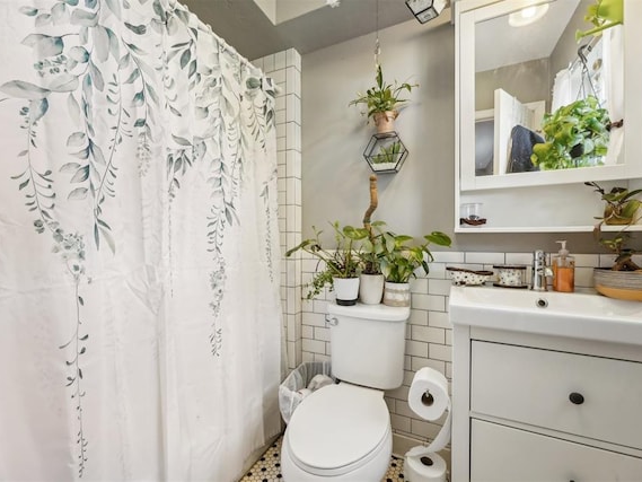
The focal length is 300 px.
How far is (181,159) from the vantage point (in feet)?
3.58

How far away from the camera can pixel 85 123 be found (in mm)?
810

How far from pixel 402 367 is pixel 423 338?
0.66 feet

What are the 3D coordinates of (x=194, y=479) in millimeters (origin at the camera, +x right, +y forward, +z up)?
(-486, 1131, -913)

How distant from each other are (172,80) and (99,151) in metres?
0.39

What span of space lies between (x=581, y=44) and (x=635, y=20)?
15 centimetres

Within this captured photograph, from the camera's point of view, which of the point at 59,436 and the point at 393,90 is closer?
the point at 59,436

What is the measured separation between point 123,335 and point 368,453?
0.89m

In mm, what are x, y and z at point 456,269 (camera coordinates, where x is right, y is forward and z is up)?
(612, 1367, -128)

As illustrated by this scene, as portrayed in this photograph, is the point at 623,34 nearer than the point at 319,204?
Yes

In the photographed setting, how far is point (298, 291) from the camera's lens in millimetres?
1773

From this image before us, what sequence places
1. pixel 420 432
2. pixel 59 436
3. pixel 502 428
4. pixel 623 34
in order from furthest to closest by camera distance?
pixel 420 432, pixel 623 34, pixel 502 428, pixel 59 436

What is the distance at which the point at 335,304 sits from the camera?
1484 mm

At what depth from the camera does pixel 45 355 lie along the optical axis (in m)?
0.75

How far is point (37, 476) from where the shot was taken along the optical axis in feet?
2.48

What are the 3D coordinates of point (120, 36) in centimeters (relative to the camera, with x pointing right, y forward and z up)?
(-60, 88, 61)

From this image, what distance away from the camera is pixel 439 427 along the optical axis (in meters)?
1.50

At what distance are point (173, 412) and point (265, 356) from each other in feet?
1.96

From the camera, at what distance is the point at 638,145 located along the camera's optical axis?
1118 millimetres

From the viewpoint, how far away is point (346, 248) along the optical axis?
65.8 inches

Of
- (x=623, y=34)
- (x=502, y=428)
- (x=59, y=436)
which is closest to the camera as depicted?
(x=59, y=436)

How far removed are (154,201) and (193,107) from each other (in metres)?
0.41

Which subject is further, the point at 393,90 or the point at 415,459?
the point at 393,90
